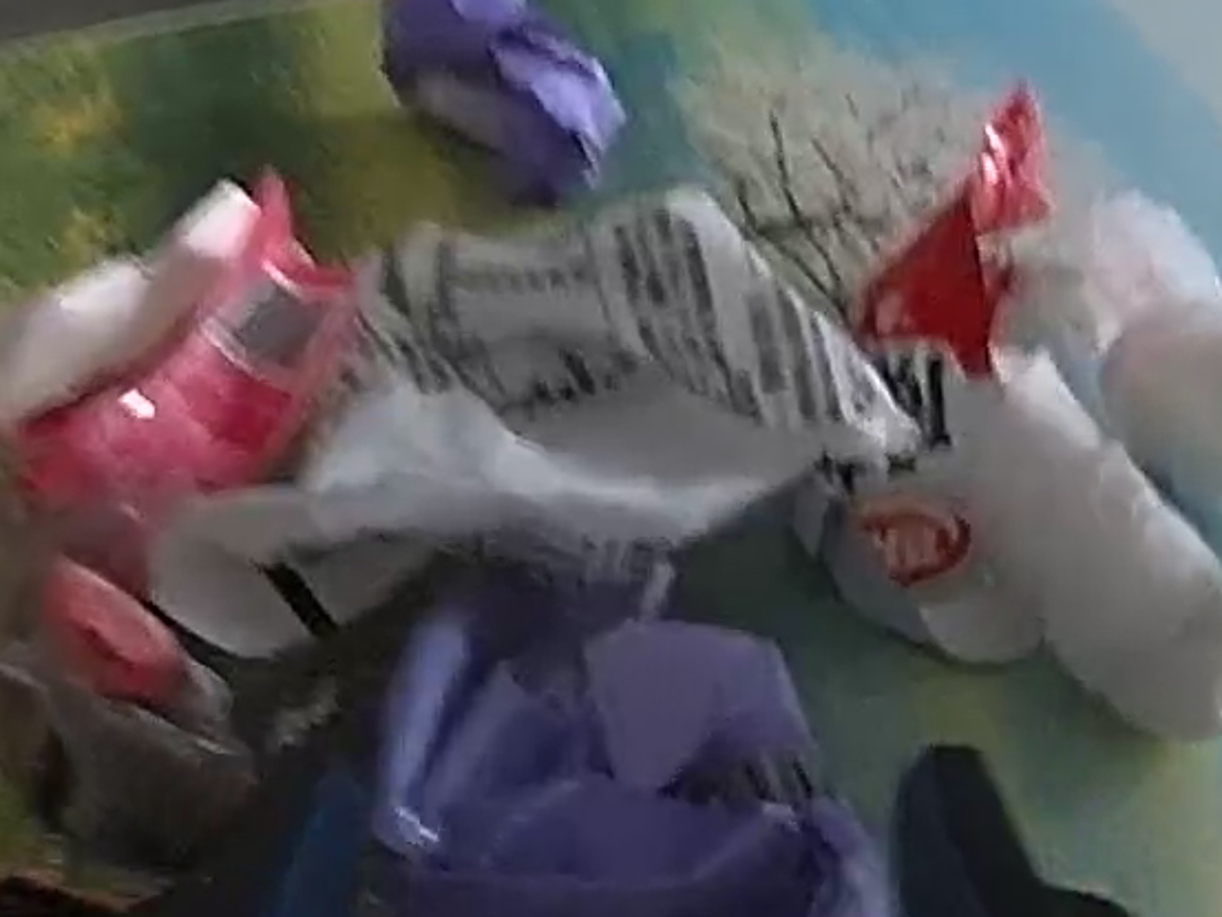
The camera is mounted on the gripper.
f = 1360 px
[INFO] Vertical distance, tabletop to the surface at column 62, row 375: 2.8cm
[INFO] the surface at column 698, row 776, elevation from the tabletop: 5.1cm
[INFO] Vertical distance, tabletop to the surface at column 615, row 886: 5.3cm
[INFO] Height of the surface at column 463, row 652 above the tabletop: 2.5cm
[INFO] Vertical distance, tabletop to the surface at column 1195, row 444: 1.9cm
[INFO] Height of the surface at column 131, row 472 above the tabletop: 2.3cm
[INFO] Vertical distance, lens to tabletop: 16.8cm
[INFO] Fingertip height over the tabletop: 5.1cm
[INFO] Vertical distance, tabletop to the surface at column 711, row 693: 5.5cm
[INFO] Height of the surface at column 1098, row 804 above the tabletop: 0.0cm
